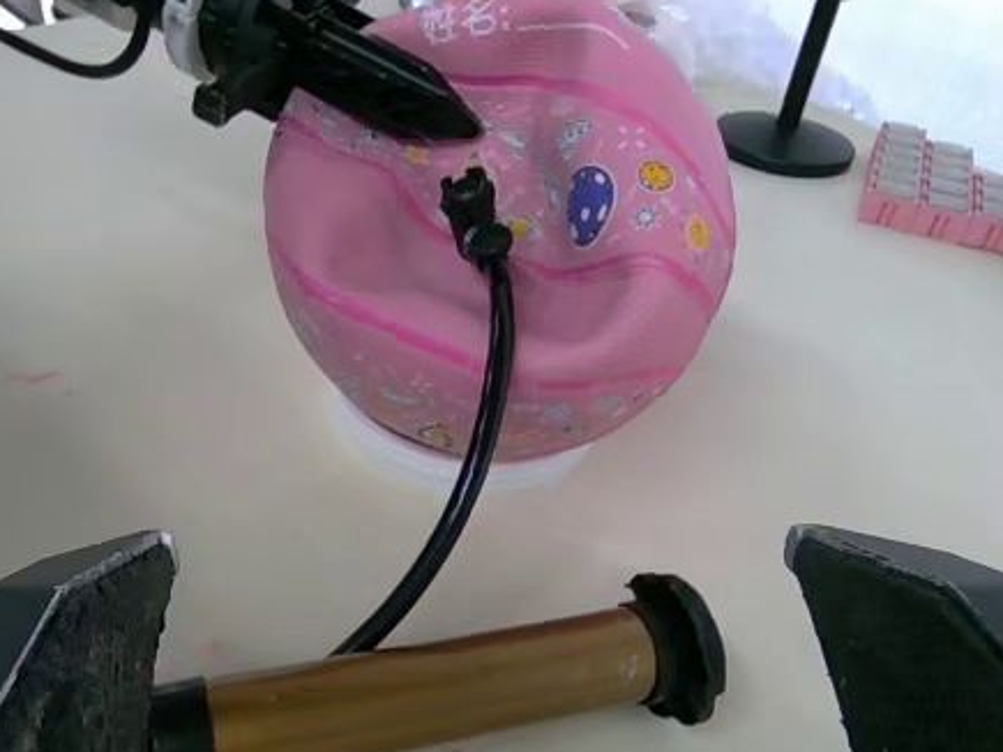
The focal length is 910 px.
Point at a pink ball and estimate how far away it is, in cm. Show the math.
Pixel: (598, 148)
Endpoints: (278, 281), (726, 173)
Span in pixels = sqrt((726 - 278)**2 + (281 - 173)**2) = 461 px
Real span ~ 16.0 cm
Distance = focal length * real span / span in pixels = 910 * 16.0 / 461 = 31.6 cm
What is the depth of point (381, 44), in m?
0.327
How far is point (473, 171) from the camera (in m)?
0.325
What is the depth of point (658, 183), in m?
0.293
